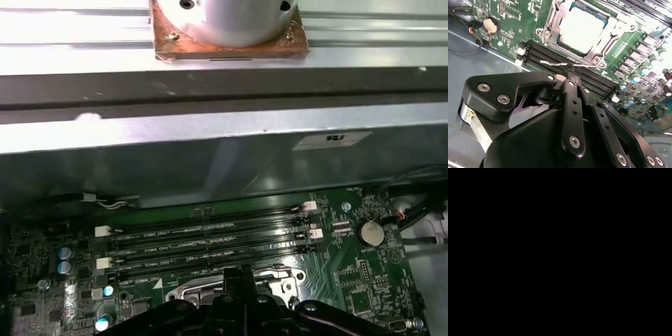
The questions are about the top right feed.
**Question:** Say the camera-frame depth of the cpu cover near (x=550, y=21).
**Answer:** The camera is 16.0 centimetres from the cpu cover near (x=550, y=21).

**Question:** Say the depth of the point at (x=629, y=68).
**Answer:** The camera is 17.7 centimetres from the point at (x=629, y=68).

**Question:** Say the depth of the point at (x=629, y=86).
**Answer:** The camera is 19.1 centimetres from the point at (x=629, y=86).

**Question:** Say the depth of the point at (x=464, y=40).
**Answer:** The camera is 21.1 centimetres from the point at (x=464, y=40).

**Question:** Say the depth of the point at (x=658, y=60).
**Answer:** The camera is 15.3 centimetres from the point at (x=658, y=60).

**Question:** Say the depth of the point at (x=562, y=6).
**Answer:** The camera is 14.6 centimetres from the point at (x=562, y=6).

